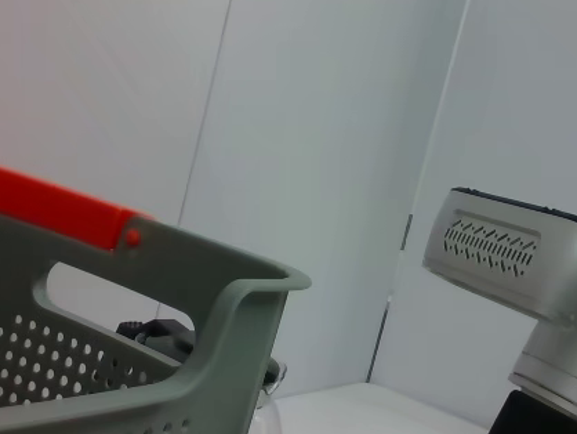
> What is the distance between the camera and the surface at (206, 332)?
29.5 centimetres
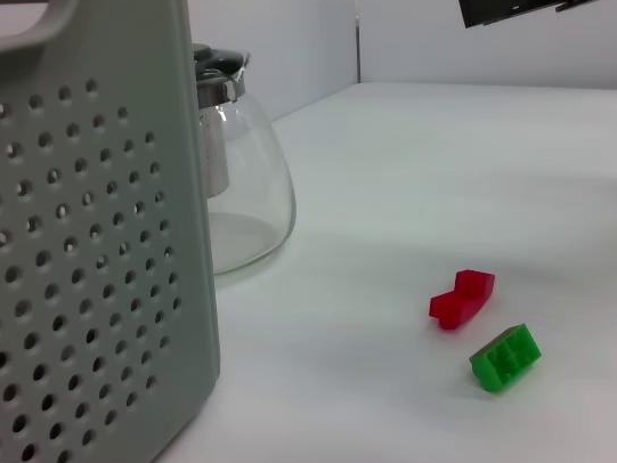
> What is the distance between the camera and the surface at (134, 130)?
21.8 centimetres
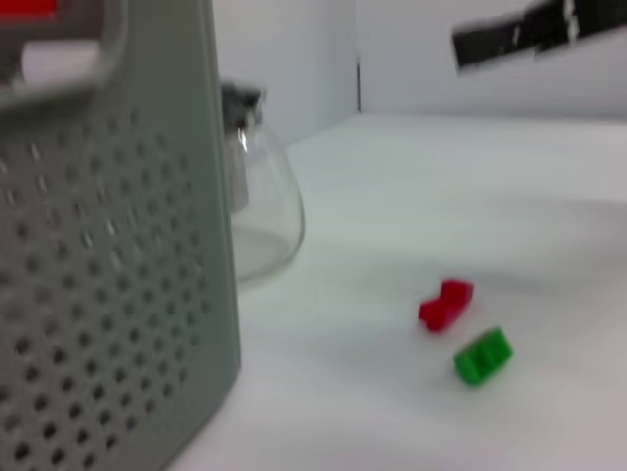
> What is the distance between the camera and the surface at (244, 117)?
38.2 centimetres
